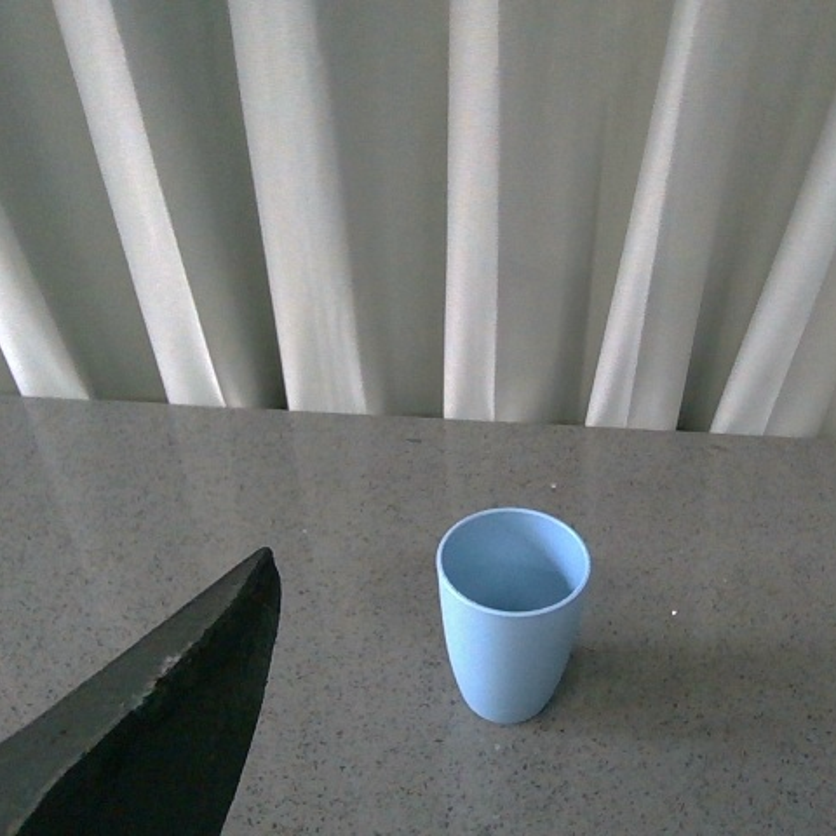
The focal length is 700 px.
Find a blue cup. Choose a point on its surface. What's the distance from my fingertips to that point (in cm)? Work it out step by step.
Where the fingertips would meet: at (558, 574), depth ≈ 10.2 cm
Blue cup: at (511, 565), depth ≈ 40.4 cm
Ahead = object depth - fingertip depth = 40.4 - 10.2 = 30.2 cm
Right of the fingertips ≈ -0.1 cm
Down from the fingertips ≈ 5.8 cm
Total distance = √(ahead² + right² + down²) = √(30.2² + (-0.1)² + 5.8²) = 30.8 cm
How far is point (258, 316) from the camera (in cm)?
65.1
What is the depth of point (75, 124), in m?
0.56
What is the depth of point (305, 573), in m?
0.49
